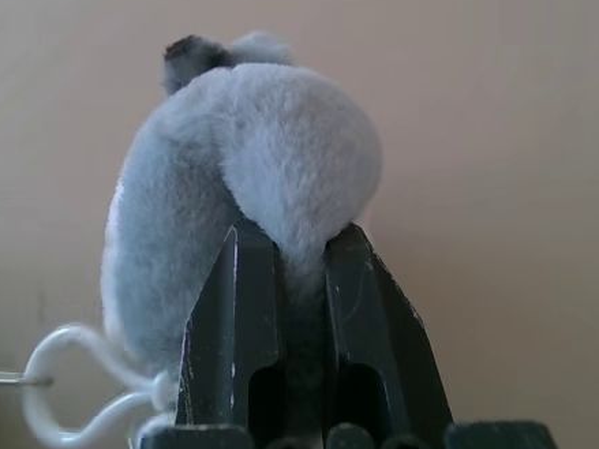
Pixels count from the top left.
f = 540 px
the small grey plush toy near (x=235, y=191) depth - 0.106 m
